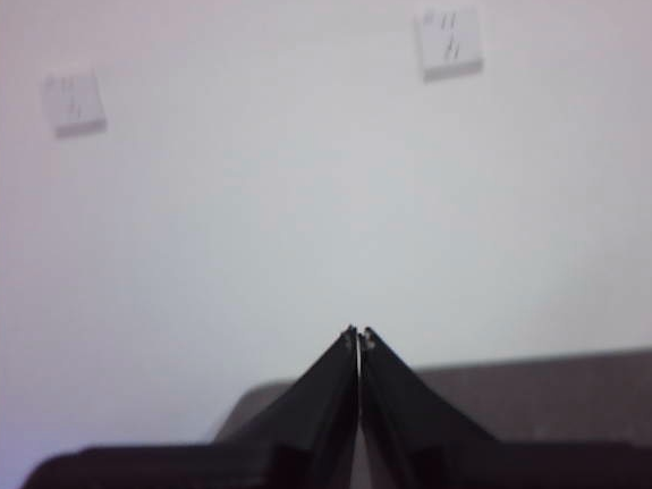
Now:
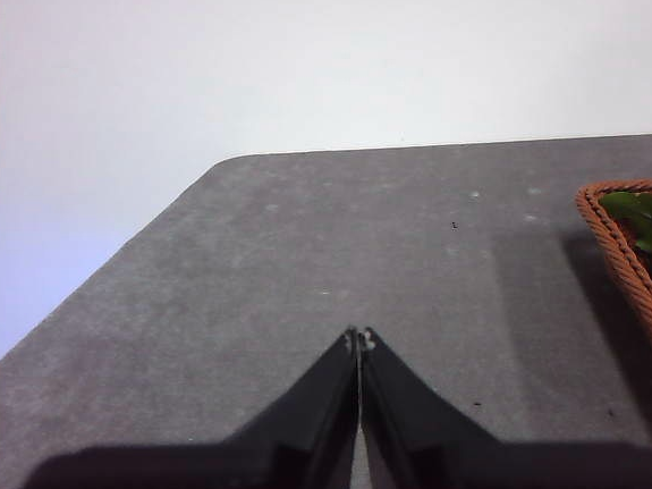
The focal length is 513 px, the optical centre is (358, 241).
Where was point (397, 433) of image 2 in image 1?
on the gripper
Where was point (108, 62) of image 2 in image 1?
[142, 323]
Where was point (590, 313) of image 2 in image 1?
out of view
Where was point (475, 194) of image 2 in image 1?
hidden
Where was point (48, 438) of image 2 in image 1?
out of view
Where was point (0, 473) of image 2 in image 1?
out of view
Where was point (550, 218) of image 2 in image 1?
hidden
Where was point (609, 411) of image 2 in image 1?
out of view
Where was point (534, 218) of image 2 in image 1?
hidden
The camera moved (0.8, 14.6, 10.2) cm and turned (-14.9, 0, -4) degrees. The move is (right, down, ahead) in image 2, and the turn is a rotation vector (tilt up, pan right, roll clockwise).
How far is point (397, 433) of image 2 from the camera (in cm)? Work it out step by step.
Same point in image 1: it moves with the camera, so can't triangulate
Depth by eye ≈ 8.1 cm
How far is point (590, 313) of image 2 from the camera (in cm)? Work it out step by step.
Same point in image 1: out of view, so can't triangulate
Depth by eye ≈ 37.1 cm
